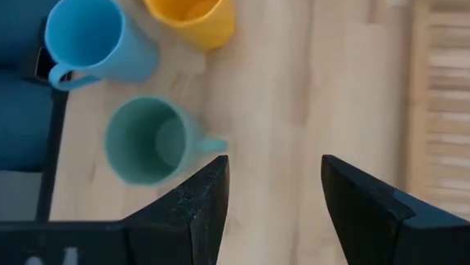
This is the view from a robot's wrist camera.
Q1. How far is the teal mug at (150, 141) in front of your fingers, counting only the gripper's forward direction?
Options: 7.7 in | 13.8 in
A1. 7.7 in

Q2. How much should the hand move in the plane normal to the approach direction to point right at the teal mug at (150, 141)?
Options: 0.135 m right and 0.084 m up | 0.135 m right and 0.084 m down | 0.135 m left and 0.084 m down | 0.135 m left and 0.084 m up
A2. 0.135 m left and 0.084 m down

